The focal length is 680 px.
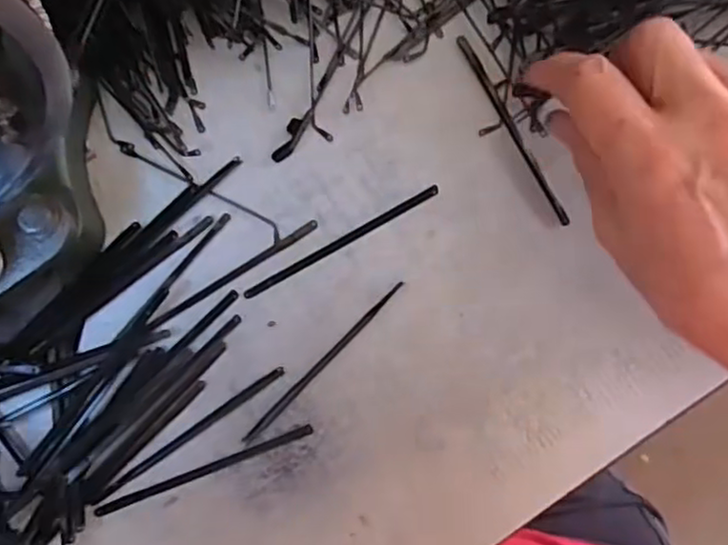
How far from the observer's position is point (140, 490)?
0.971 feet

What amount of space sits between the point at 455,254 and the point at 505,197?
0.035m

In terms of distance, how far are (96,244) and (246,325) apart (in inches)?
3.07

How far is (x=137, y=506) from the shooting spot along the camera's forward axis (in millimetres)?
297

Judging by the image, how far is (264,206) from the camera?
0.312 metres

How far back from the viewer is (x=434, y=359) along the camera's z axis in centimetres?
30.3

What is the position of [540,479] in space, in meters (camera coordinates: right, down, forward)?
(0.077, 0.090, 0.296)

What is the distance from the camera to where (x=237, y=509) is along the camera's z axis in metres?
0.298

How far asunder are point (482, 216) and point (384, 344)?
7.3 centimetres

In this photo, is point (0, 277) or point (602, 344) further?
point (602, 344)

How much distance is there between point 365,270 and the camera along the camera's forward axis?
30.7 cm

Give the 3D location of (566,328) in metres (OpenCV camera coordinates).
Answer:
(0.091, 0.025, 0.305)

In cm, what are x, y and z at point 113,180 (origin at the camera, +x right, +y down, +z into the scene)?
(-11.6, -4.2, 31.4)

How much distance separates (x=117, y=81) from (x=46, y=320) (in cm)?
11.5

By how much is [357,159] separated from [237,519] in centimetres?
16.9

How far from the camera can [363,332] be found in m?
0.305

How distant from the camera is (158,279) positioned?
30.6 cm

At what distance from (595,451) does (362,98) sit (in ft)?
0.623

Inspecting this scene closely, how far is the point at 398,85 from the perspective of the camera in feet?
1.039
